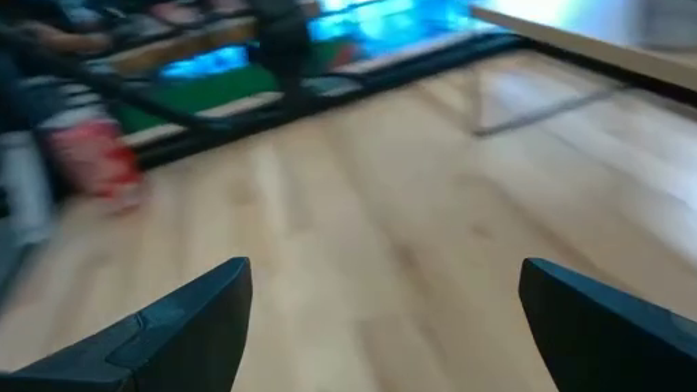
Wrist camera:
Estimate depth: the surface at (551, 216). 0.366 m
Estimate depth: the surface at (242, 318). 0.097 m
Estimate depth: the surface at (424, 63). 0.706 m
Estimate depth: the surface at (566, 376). 0.088 m
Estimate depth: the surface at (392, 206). 0.432 m
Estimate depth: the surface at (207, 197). 0.541 m
